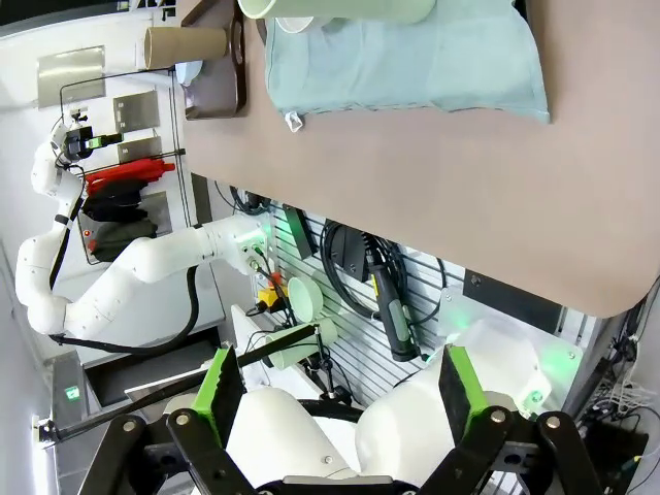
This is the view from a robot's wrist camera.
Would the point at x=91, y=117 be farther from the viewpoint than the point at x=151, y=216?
no

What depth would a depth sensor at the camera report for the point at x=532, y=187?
Depth: 0.27 meters.

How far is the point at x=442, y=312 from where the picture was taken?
About 0.58 meters.

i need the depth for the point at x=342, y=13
Maybe 0.25 meters.

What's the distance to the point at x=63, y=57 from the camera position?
Roughly 2.96 meters.

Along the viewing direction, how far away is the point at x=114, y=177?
The camera is 3.61 meters from the point at x=114, y=177.

